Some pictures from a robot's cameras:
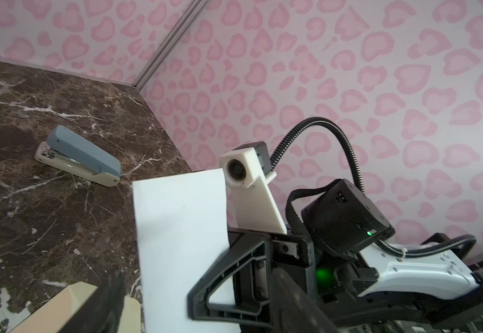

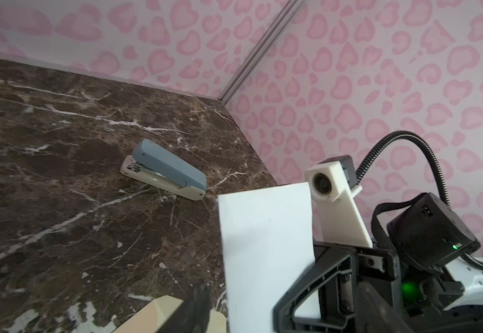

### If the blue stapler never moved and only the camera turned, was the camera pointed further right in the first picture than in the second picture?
Yes

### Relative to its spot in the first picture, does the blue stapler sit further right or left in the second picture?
Right

